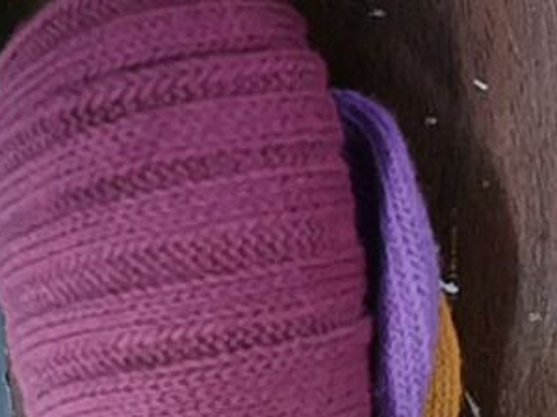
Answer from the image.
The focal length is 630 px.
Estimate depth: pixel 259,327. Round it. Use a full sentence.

Pixel 259,327 is at a depth of 6 centimeters.

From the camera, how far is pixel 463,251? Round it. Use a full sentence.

From the viewpoint of this photo, pixel 463,251 is 10 centimeters away.

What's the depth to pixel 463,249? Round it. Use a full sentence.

Pixel 463,249 sits 10 centimeters from the camera.

